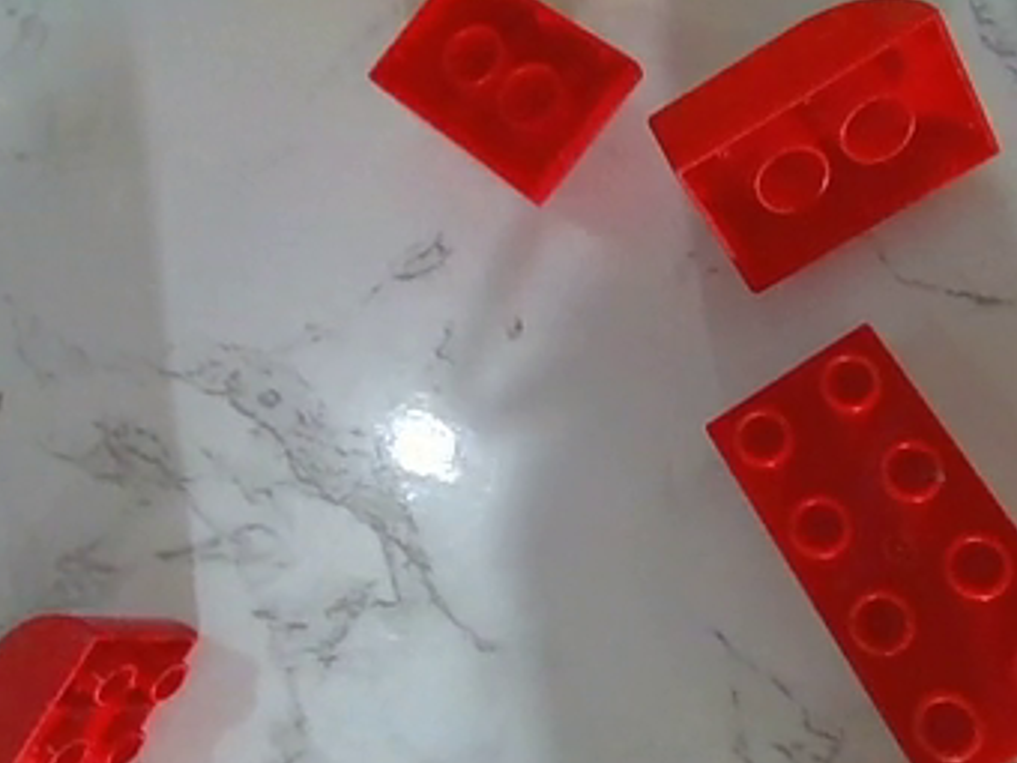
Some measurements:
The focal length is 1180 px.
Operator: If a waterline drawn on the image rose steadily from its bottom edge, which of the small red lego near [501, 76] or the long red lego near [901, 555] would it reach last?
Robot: the small red lego
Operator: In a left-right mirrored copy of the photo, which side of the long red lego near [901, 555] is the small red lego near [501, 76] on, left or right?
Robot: right
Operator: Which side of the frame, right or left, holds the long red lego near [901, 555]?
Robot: right
